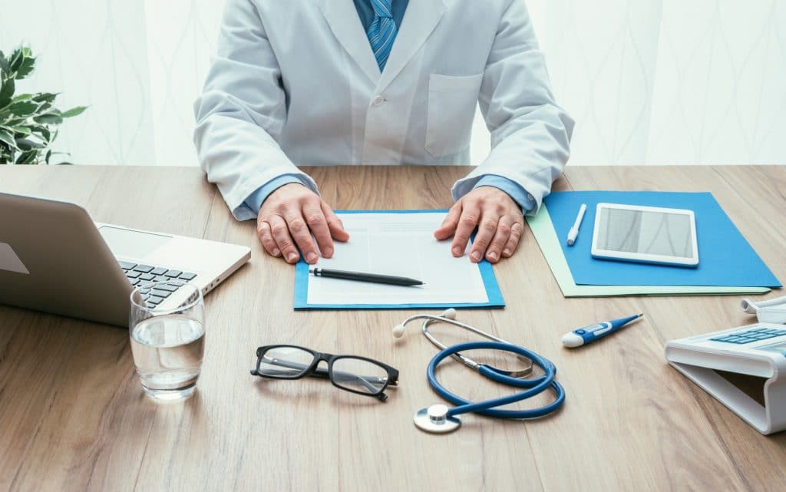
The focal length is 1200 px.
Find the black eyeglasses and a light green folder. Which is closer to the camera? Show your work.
Black eyeglasses: at (335, 370), depth ≈ 121.6 cm
Light green folder: at (604, 291), depth ≈ 137.9 cm
Depths: 121.6 < 137.9
Closer: black eyeglasses
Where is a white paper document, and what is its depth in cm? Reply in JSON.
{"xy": [396, 259], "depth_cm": 144.5}
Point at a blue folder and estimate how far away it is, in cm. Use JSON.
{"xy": [305, 279], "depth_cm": 139.6}
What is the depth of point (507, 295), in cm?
137.2
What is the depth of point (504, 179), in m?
1.591
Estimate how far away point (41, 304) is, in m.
1.300
